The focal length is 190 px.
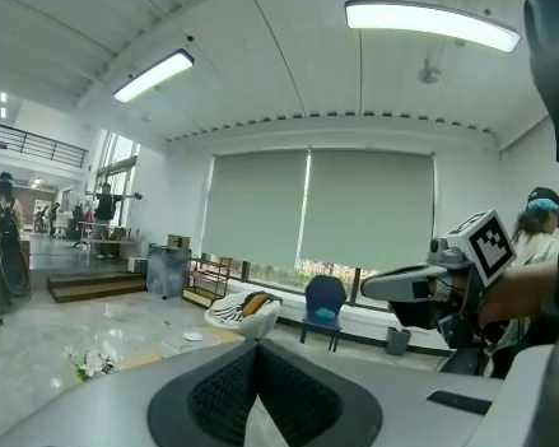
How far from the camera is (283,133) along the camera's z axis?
2806 mm

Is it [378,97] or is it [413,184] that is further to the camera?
[413,184]

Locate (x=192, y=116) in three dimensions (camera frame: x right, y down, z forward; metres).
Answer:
(-1.326, -1.753, 2.739)

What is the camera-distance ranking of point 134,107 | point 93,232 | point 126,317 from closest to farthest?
point 126,317 → point 134,107 → point 93,232

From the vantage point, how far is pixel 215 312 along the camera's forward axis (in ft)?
6.767

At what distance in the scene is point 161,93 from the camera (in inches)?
82.83

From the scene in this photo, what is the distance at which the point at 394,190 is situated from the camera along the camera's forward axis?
248.8 centimetres

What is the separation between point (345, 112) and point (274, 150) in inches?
47.66

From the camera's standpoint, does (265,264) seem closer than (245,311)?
No

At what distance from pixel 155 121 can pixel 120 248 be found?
9.431 feet

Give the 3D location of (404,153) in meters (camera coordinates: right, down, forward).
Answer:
(1.758, -1.010, 2.492)

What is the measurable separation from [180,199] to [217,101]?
6.220ft

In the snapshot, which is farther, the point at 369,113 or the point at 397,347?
the point at 369,113

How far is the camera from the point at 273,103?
7.970ft

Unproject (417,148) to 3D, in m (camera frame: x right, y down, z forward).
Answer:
(1.837, -1.030, 2.299)

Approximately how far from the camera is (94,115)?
203.0cm

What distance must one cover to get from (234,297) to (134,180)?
12.872 ft

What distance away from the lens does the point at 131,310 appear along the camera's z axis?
6.225 feet

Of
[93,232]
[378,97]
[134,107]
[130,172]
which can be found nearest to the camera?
[378,97]

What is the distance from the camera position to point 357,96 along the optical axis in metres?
2.082

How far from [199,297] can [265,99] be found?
2940 millimetres

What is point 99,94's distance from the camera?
6.001 feet

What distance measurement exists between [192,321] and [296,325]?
4.561 ft
